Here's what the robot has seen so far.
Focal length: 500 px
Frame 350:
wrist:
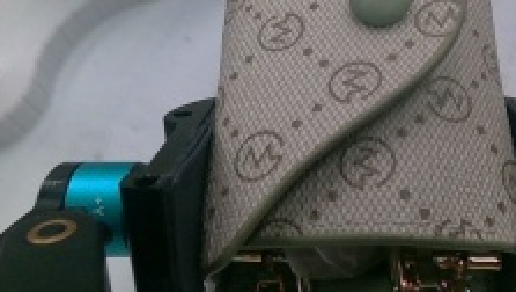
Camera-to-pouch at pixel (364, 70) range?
About 2.9 inches.

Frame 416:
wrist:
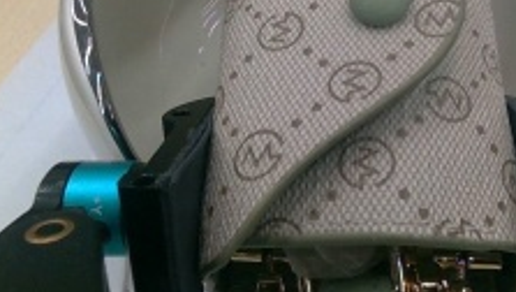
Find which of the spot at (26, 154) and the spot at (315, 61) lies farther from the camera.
The spot at (26, 154) is further away.

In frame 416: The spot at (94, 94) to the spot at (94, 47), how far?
approx 0.4 inches

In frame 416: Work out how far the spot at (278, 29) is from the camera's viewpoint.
Estimated at 3.2 inches.

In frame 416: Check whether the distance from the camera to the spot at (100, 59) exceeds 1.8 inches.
yep

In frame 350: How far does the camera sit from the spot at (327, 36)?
Close to 3.1 inches.

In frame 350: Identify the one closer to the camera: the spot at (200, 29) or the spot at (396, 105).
The spot at (396, 105) is in front.

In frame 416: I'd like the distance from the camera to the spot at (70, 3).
The camera is 4.6 inches from the spot at (70, 3).

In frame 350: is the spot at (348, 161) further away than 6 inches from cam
nope

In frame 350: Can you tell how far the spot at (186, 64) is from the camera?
Somewhere near 9.5 inches.

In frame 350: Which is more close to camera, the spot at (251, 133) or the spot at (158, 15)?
The spot at (251, 133) is closer.

